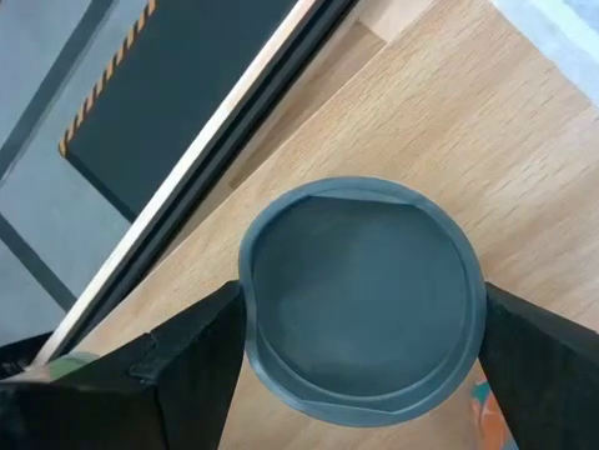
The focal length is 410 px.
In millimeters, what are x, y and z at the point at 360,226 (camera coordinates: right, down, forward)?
(16, 0, 104)

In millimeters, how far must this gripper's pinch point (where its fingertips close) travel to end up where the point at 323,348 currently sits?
17

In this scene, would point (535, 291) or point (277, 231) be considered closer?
point (277, 231)

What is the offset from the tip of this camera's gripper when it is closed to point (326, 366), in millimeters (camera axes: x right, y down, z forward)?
(-9, 18, 1)

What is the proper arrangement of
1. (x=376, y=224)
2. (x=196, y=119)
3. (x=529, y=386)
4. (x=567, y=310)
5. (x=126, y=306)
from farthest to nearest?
(x=196, y=119) → (x=126, y=306) → (x=567, y=310) → (x=376, y=224) → (x=529, y=386)

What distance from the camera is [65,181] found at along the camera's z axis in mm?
1458

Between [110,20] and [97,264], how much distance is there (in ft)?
2.706

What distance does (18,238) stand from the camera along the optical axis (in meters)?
1.531

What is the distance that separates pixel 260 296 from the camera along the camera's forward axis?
0.110 m

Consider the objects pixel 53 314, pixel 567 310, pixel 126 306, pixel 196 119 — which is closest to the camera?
pixel 567 310

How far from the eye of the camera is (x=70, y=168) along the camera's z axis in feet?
4.761

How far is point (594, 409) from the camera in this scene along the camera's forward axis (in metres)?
0.060

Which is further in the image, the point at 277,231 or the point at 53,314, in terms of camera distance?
the point at 53,314

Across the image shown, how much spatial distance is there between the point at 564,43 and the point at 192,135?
1.218 m

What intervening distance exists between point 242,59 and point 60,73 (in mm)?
713

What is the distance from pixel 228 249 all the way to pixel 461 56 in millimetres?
132

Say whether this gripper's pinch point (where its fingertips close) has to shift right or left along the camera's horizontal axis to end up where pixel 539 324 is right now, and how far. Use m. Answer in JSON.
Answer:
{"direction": "right", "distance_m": 0.030}

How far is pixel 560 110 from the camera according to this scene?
150 mm

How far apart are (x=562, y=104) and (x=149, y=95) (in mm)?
1366

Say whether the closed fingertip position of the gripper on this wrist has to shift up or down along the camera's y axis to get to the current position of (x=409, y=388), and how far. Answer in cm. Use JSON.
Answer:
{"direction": "down", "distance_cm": 2.2}

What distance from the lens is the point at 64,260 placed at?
146.1cm

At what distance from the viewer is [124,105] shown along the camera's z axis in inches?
53.57

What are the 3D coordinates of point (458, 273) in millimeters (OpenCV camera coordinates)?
(40, 12, 100)

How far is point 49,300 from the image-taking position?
1.486m

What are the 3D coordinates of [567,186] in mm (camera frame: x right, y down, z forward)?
(104, -15, 150)

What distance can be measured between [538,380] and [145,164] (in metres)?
1.389

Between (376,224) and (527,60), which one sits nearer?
(376,224)
